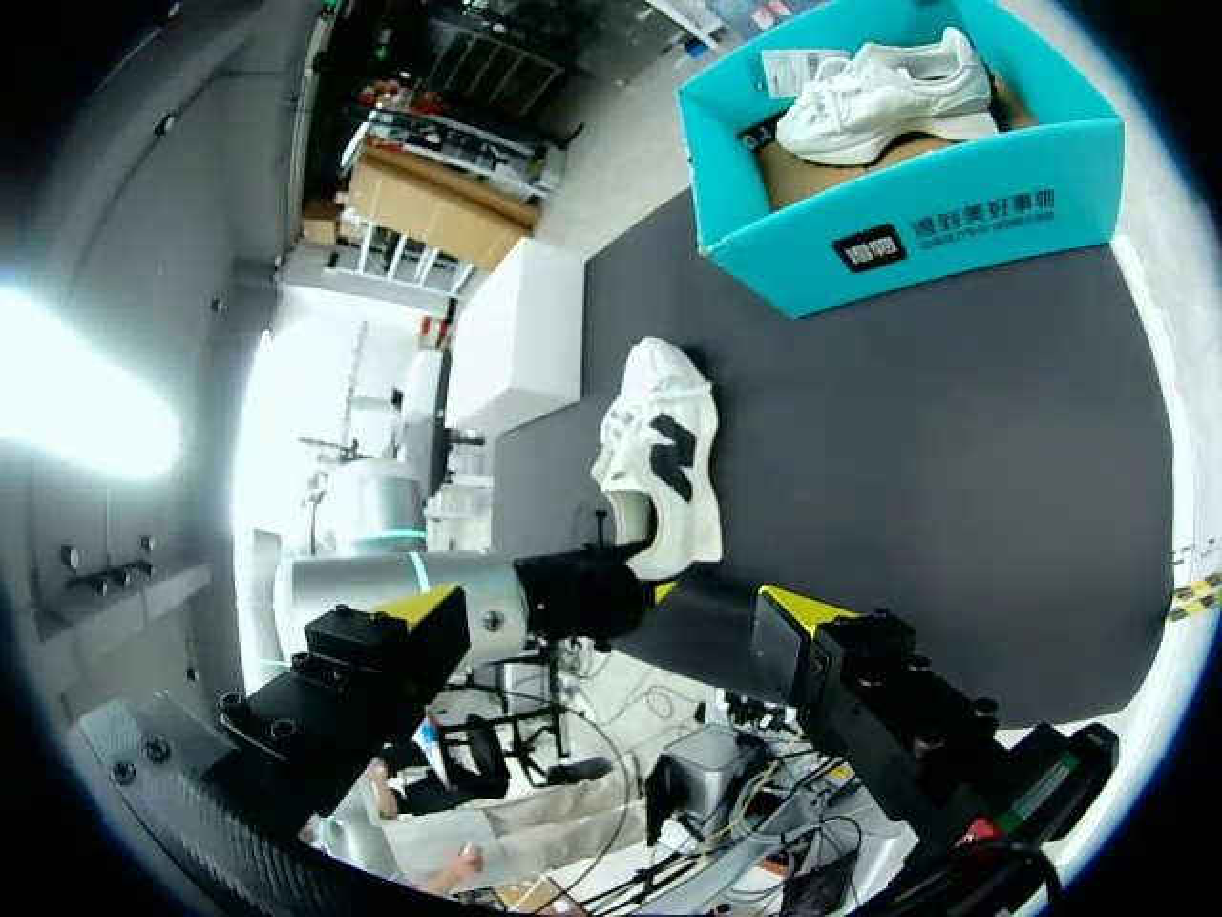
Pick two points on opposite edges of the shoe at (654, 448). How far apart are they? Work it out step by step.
Actual span ≈ 27.7 cm
Opposite edges: (651, 338), (659, 579)
Span in pixels = √((659 - 651)² + (579 - 338)²) = 241 px
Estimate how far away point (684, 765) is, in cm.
88.6
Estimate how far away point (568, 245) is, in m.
2.566
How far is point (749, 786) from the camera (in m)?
0.819
